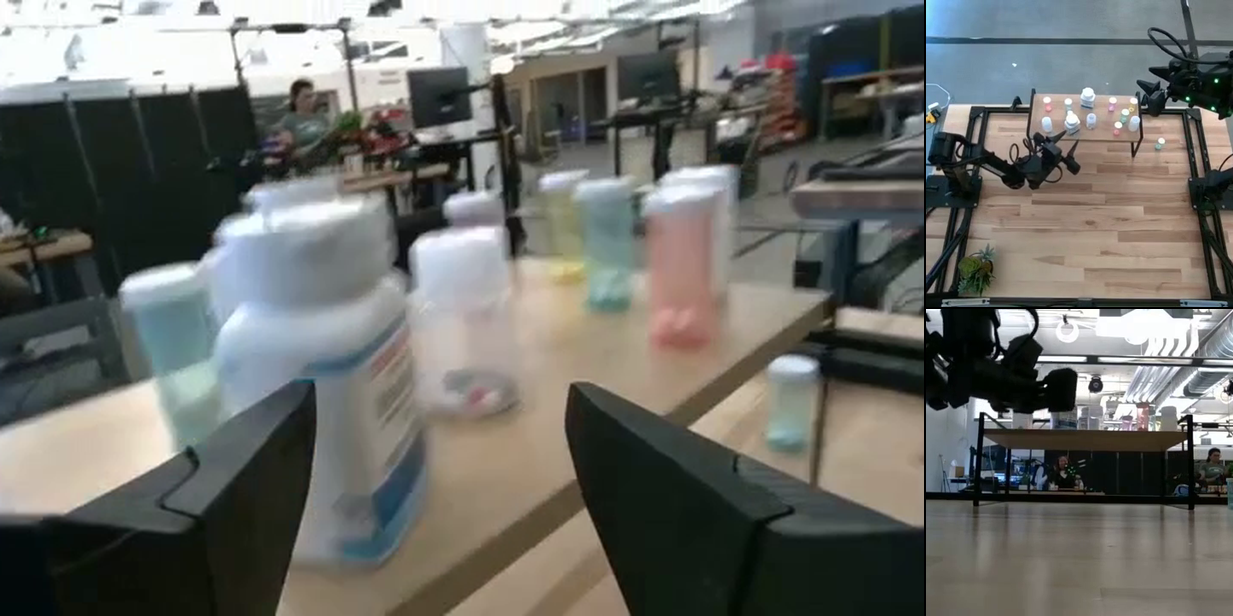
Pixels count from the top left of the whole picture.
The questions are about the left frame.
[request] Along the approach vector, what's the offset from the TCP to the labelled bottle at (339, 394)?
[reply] 8 mm
